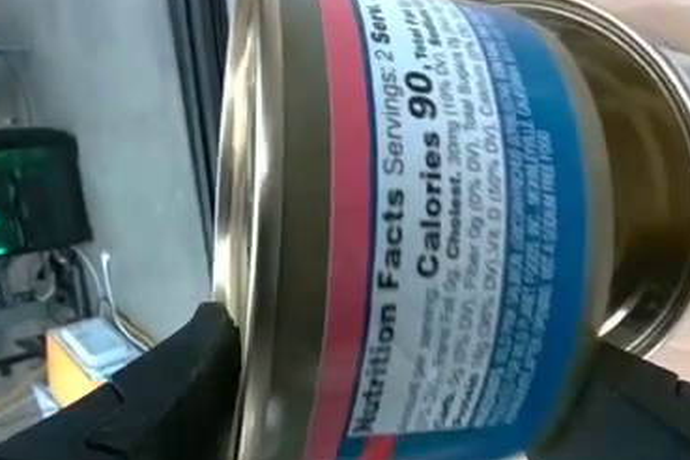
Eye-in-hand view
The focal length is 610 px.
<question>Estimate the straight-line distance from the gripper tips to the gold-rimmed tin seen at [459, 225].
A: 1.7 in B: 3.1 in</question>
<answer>A</answer>
